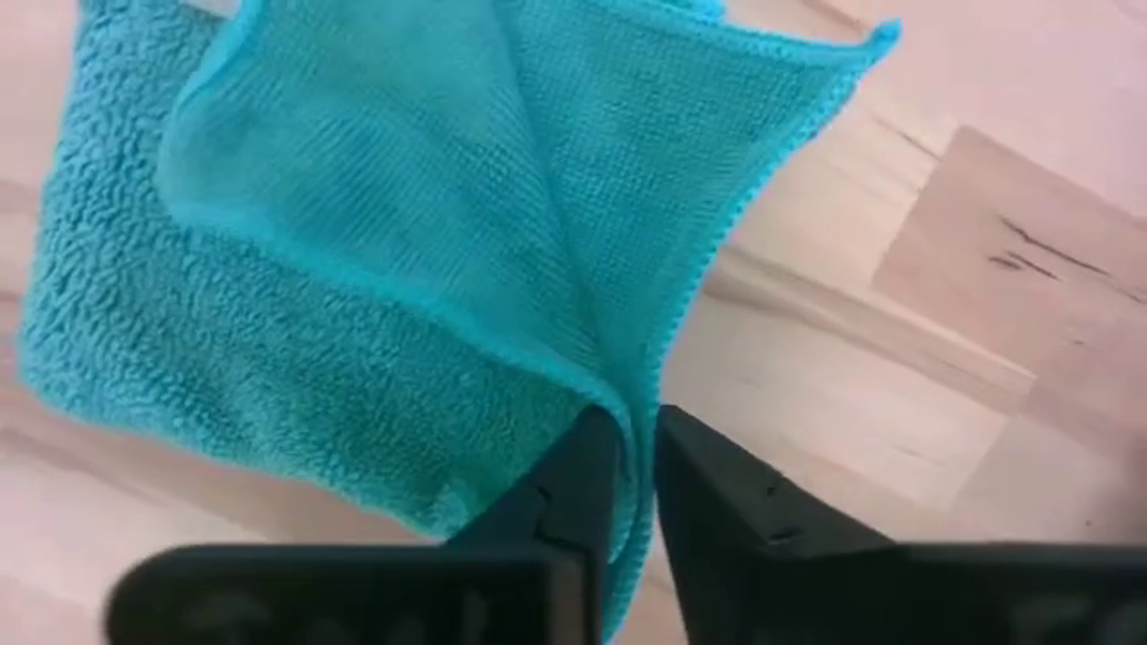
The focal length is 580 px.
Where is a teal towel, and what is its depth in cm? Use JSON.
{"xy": [459, 172], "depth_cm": 12.7}
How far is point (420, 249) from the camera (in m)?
0.13
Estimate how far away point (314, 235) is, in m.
0.13
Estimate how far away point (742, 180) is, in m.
0.12
